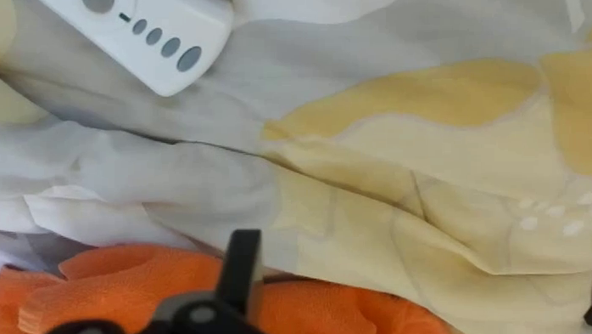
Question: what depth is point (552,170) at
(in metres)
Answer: 0.370

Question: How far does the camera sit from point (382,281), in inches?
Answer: 16.7

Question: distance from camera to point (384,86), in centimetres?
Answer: 33.5

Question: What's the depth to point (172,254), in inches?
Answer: 15.2

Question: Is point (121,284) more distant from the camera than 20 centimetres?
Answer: Yes

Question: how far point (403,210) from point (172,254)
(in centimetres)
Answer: 15.2

